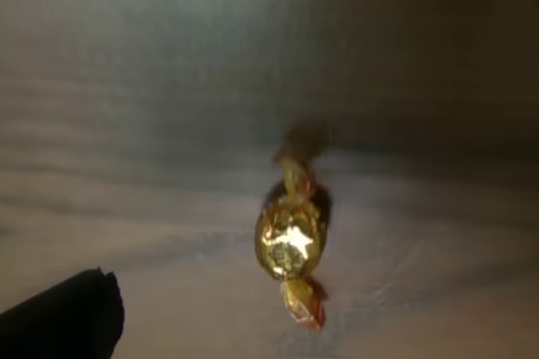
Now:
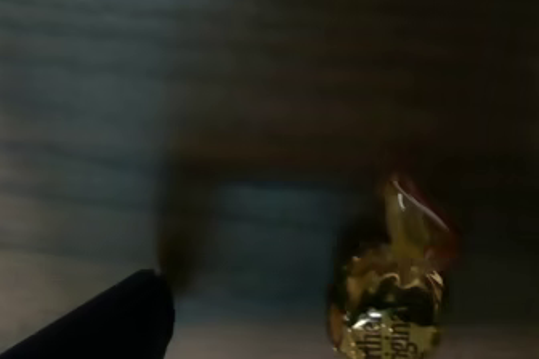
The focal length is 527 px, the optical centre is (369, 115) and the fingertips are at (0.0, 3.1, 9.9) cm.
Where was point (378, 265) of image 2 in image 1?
[280, 207]
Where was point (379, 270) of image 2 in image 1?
[280, 210]
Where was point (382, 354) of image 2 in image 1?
[285, 262]
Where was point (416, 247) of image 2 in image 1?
[299, 193]
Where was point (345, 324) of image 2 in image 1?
[264, 242]
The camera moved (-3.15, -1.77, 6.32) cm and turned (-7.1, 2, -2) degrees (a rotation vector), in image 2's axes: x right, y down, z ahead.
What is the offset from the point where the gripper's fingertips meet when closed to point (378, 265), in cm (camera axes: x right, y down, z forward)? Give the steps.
In image 1: (280, 207)
Lens distortion: small
Corrected for the turn = (280, 207) rotated by (7.1, -2, 2) degrees = (260, 138)
Parallax in y = 138 − 265 = -127 px
Pixels from centre = 138 − 115 = 23 px
Depth = (focal length × move down − pixels from centre × move ahead) ÷ parallax = (527 × (-1.77) − 23 × 6.32) ÷ (-127) = (-932.79 − 145.36) ÷ (-127) = -1078.15 ÷ (-127) = 8.5 cm
Right of the camera = (x − centre x) × depth ÷ focal length = (378 − 369) × 8.5 ÷ 527 = 0.1 cm
Down from the camera = (y − centre y) × depth ÷ focal length = (265 − 115) × 8.5 ÷ 527 = 2.4 cm
From the fingertips = (right, down, depth) − fingertips = (0.1, 2.4, 8.5) − (0.0, 3.1, 9.9) = (0.1, -0.7, -1.4) cm
Would the fingertips close on that exact spot? maybe
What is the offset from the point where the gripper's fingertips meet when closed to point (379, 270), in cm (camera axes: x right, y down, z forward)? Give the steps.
In image 1: (280, 210)
Lens distortion: small
Corrected for the turn = (280, 210) rotated by (7.1, -2, 2) degrees = (260, 141)
Parallax in y = 141 − 270 = -129 px
Pixels from centre = 141 − 115 = 26 px
Depth = (focal length × move down − pixels from centre × move ahead) ÷ parallax = (527 × (-1.77) − 26 × 6.32) ÷ (-129) = (-932.79 − 164.32) ÷ (-129) = -1097.11 ÷ (-129) = 8.5 cm
Right of the camera = (x − centre x) × depth ÷ focal length = (379 − 369) × 8.5 ÷ 527 = 0.2 cm
Down from the camera = (y − centre y) × depth ÷ focal length = (270 − 115) × 8.5 ÷ 527 = 2.5 cm
From the fingertips = (right, down, depth) − fingertips = (0.2, 2.5, 8.5) − (0.0, 3.1, 9.9) = (0.2, -0.6, -1.4) cm
Would the fingertips close on that exact spot? maybe
